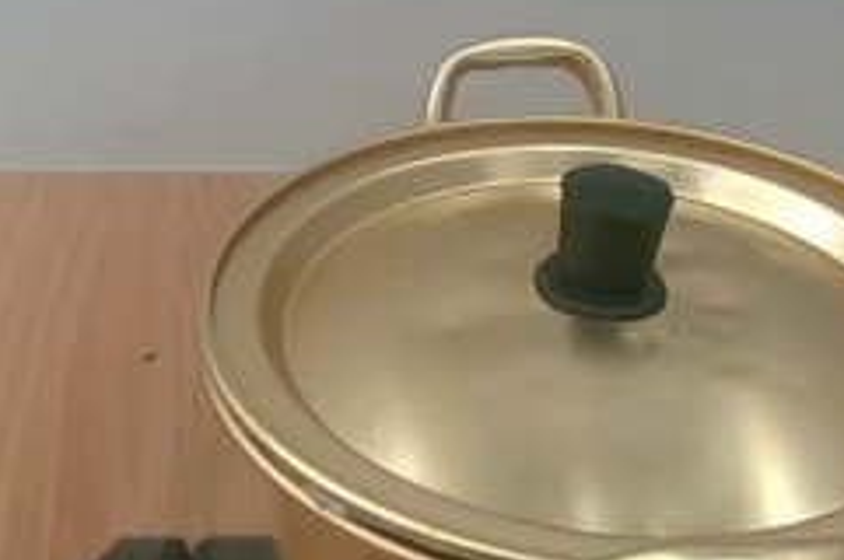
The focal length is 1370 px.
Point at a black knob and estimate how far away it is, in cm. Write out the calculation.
Position in the image: (597, 278)
Endpoints: (597, 320), (613, 167)
Apparent size = √((613 − 597)² + (320 − 167)²) = 154 px
Real size ≈ 3.1 cm
Depth = focal length × real size / apparent size = 1370 × 3.1 / 154 = 27.6 cm
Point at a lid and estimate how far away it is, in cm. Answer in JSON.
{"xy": [544, 348], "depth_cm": 27.2}
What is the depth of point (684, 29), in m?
0.474
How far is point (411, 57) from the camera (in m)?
0.478
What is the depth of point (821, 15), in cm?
47.2
